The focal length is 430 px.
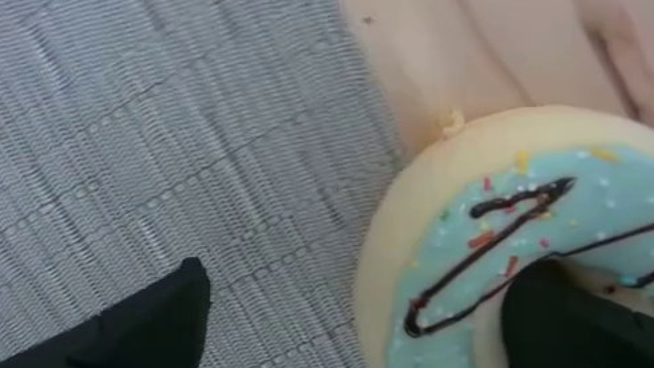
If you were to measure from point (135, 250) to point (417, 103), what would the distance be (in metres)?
0.085

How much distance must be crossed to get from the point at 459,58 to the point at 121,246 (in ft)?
0.334

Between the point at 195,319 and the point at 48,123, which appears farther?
the point at 48,123

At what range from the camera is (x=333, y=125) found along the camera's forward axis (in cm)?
11.2

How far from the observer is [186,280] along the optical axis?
90 millimetres

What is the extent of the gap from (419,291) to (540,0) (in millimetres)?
77

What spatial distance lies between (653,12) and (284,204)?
0.101 metres

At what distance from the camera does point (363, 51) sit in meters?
0.110

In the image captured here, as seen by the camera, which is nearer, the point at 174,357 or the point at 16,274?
the point at 174,357

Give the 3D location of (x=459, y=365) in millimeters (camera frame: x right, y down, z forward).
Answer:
(27, 37, 88)

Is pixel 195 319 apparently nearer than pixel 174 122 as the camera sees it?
Yes

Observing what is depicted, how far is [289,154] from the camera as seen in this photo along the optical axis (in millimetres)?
113

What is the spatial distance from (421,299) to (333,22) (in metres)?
0.069

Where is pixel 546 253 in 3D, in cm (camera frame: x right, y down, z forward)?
(4.3, 1.4, 8.6)

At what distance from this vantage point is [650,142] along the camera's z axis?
0.281 feet

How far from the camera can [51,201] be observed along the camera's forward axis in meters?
0.114

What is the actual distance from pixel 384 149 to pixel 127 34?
0.234 ft

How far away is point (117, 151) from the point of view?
112mm

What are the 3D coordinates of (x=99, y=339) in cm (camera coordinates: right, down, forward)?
(-3.5, 2.4, 6.3)

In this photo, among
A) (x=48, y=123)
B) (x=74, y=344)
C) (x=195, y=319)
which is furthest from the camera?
(x=48, y=123)

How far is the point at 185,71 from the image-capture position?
0.360ft

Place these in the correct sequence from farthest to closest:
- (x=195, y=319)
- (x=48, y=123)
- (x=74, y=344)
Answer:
(x=48, y=123) → (x=195, y=319) → (x=74, y=344)

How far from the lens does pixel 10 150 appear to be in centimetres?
11.2
